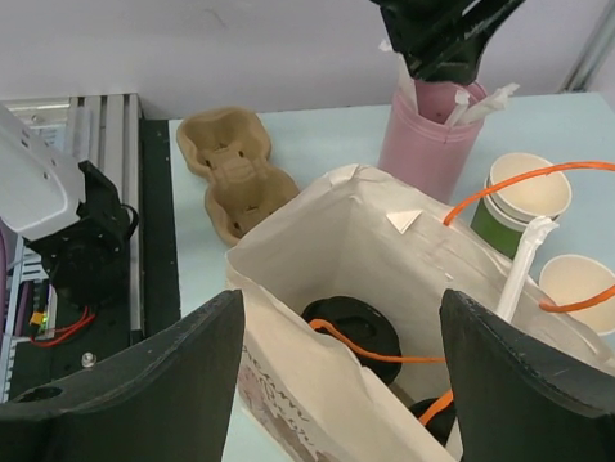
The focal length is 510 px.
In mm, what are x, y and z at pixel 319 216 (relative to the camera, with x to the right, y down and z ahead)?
(9, -9, 330)

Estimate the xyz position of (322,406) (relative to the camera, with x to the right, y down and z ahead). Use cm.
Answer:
(0.8, 9.5, 27.0)

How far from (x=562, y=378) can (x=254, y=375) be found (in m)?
0.29

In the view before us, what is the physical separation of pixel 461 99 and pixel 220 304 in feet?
1.72

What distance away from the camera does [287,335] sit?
273 mm

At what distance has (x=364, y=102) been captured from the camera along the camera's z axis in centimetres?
82.3

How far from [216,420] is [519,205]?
1.578 feet

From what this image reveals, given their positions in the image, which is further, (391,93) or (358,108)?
(391,93)

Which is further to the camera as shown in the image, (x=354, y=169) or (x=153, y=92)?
(x=153, y=92)

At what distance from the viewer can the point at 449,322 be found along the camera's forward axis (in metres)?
0.13

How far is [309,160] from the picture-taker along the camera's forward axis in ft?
2.25

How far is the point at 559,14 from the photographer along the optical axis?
0.75m

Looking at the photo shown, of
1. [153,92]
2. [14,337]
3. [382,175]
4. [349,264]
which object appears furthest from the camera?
[153,92]

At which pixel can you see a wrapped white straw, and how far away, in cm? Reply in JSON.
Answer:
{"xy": [523, 268], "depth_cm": 27.5}

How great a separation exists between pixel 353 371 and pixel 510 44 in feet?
2.33

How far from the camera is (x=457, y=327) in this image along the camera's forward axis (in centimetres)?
12.5

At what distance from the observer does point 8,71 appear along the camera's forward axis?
677mm

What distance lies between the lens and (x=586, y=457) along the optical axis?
0.06m
